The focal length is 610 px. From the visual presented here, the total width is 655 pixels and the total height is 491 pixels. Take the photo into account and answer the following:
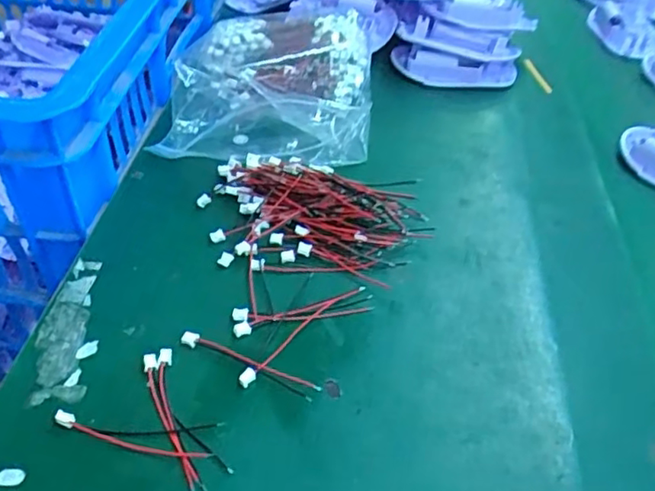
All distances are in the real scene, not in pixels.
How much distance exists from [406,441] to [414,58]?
30.5cm

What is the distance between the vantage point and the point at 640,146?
1.327 feet

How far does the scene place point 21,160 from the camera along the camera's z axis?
0.322m

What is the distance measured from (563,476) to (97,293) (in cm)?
23.4

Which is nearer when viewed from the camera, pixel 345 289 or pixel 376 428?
pixel 376 428

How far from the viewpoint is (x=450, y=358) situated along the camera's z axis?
0.287 meters

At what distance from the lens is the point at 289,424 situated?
26.1 centimetres

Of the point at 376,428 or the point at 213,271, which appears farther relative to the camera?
the point at 213,271

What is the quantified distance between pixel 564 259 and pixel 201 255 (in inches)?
7.80

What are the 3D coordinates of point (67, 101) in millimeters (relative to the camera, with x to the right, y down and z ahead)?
(-127, -70, 298)

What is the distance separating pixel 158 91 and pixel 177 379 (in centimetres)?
26.6

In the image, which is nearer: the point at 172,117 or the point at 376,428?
the point at 376,428

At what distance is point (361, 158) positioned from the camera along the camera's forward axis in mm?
396

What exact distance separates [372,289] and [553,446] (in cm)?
11.2

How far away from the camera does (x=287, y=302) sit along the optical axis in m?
0.310

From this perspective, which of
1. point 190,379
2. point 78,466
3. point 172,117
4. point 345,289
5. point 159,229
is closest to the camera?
point 78,466

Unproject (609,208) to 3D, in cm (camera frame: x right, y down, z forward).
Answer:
(17.1, -2.2, 37.0)

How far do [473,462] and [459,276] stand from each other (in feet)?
0.339

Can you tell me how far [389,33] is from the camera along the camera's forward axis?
486 mm

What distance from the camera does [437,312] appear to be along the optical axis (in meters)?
0.306

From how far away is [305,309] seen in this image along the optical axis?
30.5cm

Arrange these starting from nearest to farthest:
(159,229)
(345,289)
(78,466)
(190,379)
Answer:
(78,466), (190,379), (345,289), (159,229)

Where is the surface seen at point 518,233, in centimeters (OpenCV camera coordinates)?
(10.9, -0.7, 34.7)
